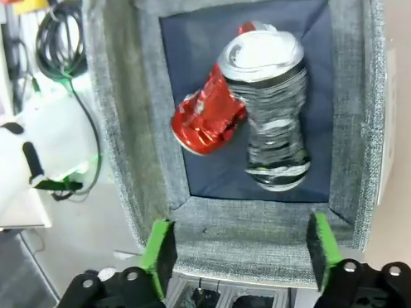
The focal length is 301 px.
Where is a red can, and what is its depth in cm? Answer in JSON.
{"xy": [208, 114], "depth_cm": 24.8}
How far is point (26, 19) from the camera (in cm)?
47.3
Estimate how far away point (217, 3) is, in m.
0.250
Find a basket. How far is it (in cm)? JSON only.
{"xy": [125, 110], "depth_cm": 26.7}
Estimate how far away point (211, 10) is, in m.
0.255
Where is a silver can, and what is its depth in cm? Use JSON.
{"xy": [269, 110], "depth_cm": 24.1}
